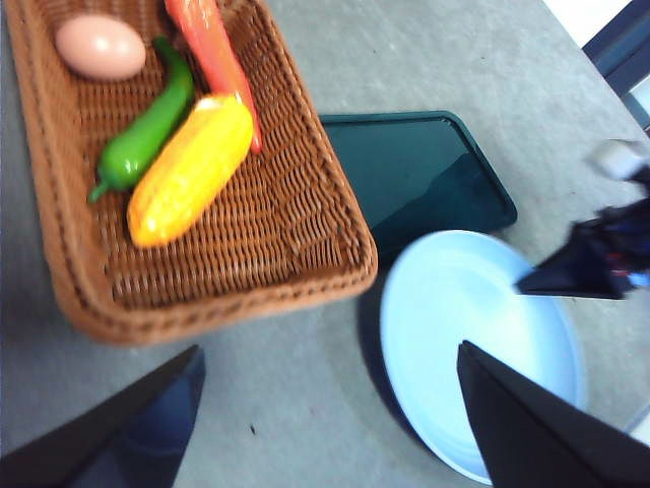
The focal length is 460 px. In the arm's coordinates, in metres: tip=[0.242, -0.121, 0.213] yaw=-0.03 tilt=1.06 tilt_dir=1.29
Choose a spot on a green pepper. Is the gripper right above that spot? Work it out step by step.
Green pepper: at (147, 133)
Spot straight below the gripper: (196, 485)
Error right in the image ≈ -0.080 m
Error up in the image ≈ 0.203 m
Image right, in the arm's axes = (cos(yaw), sin(yaw)) = (cos(-0.03), sin(-0.03)) = (1.000, -0.030)
Image up, in the arm's axes = (-sin(yaw), cos(yaw)) = (0.030, 1.000)
Move = error right × image right + error up × image up = -0.080 × (1.000, -0.030) + 0.203 × (0.030, 1.000) = (-0.074, 0.205) m
Goal = tip + move = (0.242, -0.121) + (-0.074, 0.205) = (0.168, 0.084) m
Length of the move = √((-0.074)² + 0.205²) = 0.218 m
Lined up (within 0.02 m)? 0.218 ≥ 0.02, so no
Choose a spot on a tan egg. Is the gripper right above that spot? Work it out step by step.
Tan egg: at (100, 48)
Spot straight below the gripper: (196, 485)
Error right in the image ≈ -0.128 m
Error up in the image ≈ 0.263 m
Image right, in the arm's axes = (cos(yaw), sin(yaw)) = (cos(-0.03), sin(-0.03)) = (1.000, -0.030)
Image up, in the arm's axes = (-sin(yaw), cos(yaw)) = (0.030, 1.000)
Move = error right × image right + error up × image up = -0.128 × (1.000, -0.030) + 0.263 × (0.030, 1.000) = (-0.120, 0.267) m
Goal = tip + move = (0.242, -0.121) + (-0.120, 0.267) = (0.122, 0.146) m
Length of the move = √((-0.120)² + 0.267²) = 0.293 m
Lined up (within 0.02 m)? 0.293 ≥ 0.02, so no
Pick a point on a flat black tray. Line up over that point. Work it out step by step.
Flat black tray: at (416, 173)
Spot straight below the gripper: (196, 485)
Error right in the image ≈ 0.178 m
Error up in the image ≈ 0.310 m
Image right, in the arm's axes = (cos(yaw), sin(yaw)) = (cos(-0.03), sin(-0.03)) = (1.000, -0.030)
Image up, in the arm's axes = (-sin(yaw), cos(yaw)) = (0.030, 1.000)
Move = error right × image right + error up × image up = 0.178 × (1.000, -0.030) + 0.310 × (0.030, 1.000) = (0.187, 0.305) m
Goal = tip + move = (0.242, -0.121) + (0.187, 0.305) = (0.429, 0.184) m
Length of the move = √(0.187² + 0.305²) = 0.358 m
Lined up to begin with (within 0.02 m)? 0.358 ≥ 0.02, so no
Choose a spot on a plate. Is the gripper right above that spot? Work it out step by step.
Plate: at (467, 325)
Spot straight below the gripper: (196, 485)
Error right in the image ≈ 0.216 m
Error up in the image ≈ 0.143 m
Image right, in the arm's axes = (cos(yaw), sin(yaw)) = (cos(-0.03), sin(-0.03)) = (1.000, -0.030)
Image up, in the arm's axes = (-sin(yaw), cos(yaw)) = (0.030, 1.000)
Move = error right × image right + error up × image up = 0.216 × (1.000, -0.030) + 0.143 × (0.030, 1.000) = (0.220, 0.137) m
Goal = tip + move = (0.242, -0.121) + (0.220, 0.137) = (0.462, 0.016) m
Length of the move = √(0.220² + 0.137²) = 0.259 m
Lined up (within 0.02 m)? 0.259 ≥ 0.02, so no
